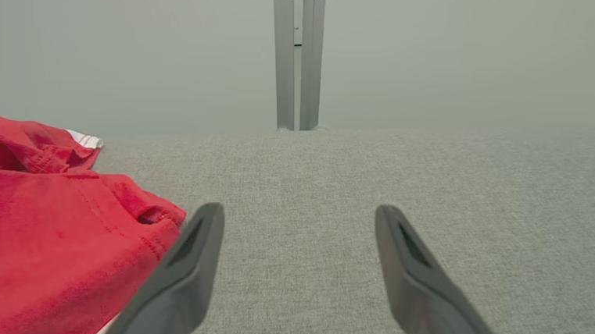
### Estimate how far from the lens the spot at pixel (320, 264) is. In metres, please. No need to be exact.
Roughly 0.24 metres from the viewpoint.

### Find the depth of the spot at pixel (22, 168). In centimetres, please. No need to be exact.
The spot at pixel (22, 168) sits about 26 centimetres away.

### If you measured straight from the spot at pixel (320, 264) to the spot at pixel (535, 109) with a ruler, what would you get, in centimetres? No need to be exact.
I get 73 centimetres.

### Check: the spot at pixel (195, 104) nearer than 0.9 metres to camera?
yes

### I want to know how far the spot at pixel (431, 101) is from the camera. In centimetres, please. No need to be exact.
Close to 75 centimetres.

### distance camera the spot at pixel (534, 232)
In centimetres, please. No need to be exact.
Depth: 27 centimetres.

